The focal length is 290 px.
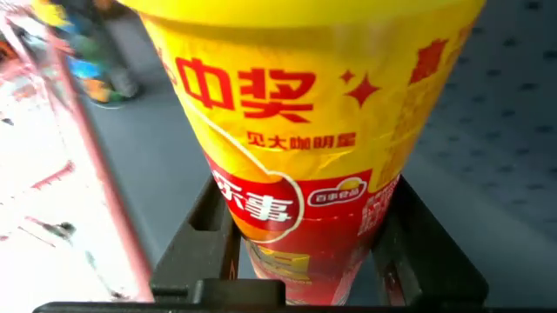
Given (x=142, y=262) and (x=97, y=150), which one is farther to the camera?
(x=97, y=150)

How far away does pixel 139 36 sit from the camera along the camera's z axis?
567 millimetres

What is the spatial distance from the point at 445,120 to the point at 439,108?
13 mm

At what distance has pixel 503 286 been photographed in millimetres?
224

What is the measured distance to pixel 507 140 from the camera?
0.25 metres

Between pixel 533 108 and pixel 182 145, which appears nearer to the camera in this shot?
pixel 533 108

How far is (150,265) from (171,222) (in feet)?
0.14

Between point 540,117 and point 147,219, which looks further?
point 147,219

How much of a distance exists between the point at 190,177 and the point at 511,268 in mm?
303

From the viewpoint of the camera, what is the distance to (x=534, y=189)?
24.5 centimetres

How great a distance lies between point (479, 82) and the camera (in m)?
0.24

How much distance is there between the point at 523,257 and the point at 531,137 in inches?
3.96

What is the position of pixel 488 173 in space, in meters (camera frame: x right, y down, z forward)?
(0.199, 0.015, 0.270)

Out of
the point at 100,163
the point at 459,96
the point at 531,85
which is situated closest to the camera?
the point at 531,85

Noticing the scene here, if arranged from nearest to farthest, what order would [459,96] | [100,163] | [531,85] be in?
[531,85] → [459,96] → [100,163]

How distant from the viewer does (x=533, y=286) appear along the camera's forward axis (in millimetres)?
224

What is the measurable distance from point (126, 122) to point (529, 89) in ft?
1.39

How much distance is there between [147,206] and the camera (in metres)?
0.28

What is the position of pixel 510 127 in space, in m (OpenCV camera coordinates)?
(0.196, -0.025, 0.240)

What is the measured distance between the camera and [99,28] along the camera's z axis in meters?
0.33

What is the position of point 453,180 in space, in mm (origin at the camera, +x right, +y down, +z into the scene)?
(180, 24, 293)

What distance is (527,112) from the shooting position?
226mm

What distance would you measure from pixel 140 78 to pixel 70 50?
11.8cm
